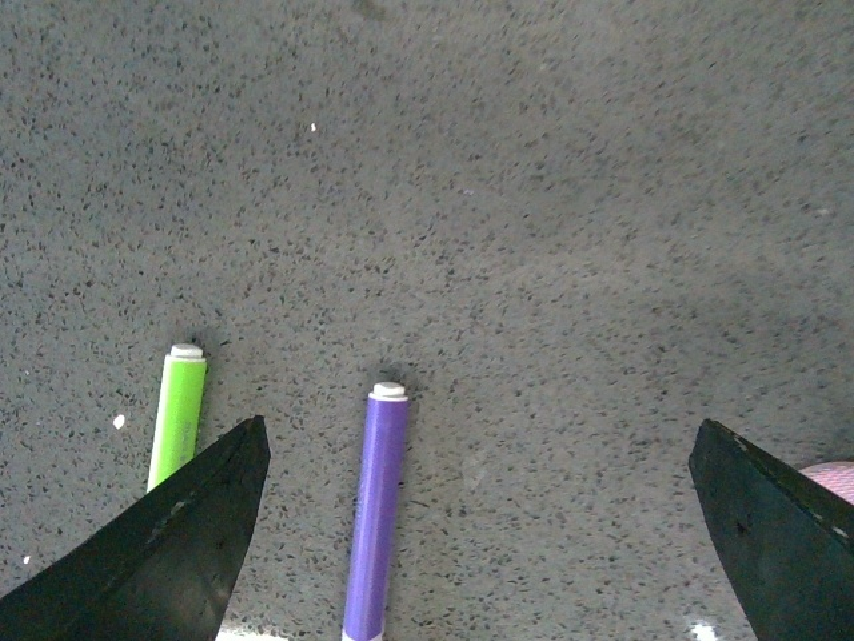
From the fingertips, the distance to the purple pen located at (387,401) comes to 10 centimetres.
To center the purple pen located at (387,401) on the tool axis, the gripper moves 2 centimetres left and 5 centimetres down.
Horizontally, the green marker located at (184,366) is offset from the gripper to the left.
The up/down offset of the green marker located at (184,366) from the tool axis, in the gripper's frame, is 5 centimetres down.
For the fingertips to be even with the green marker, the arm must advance 9 centimetres.
